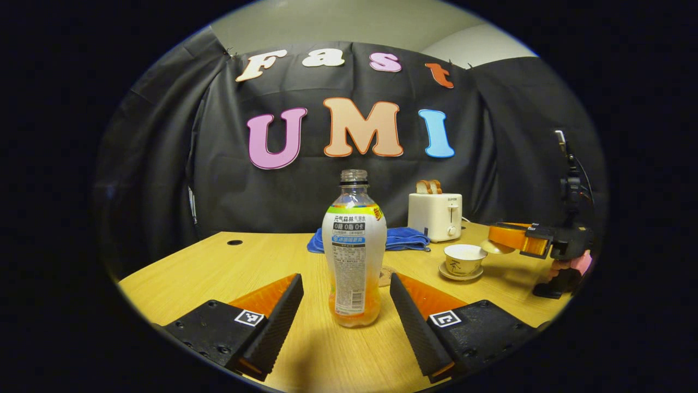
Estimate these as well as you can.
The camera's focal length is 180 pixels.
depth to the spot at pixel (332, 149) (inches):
30
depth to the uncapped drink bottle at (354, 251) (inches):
6
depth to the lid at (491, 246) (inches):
9
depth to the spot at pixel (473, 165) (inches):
33
